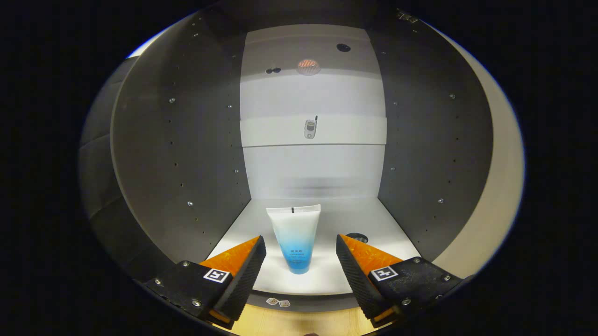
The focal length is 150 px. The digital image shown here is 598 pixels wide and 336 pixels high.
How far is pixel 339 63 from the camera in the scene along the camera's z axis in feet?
0.28

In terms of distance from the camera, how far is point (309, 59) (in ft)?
0.28

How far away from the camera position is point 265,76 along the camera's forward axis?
3.54 inches

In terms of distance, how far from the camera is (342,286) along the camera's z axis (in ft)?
0.15

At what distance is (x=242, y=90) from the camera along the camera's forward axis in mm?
94

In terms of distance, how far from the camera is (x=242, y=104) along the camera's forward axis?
0.10 metres
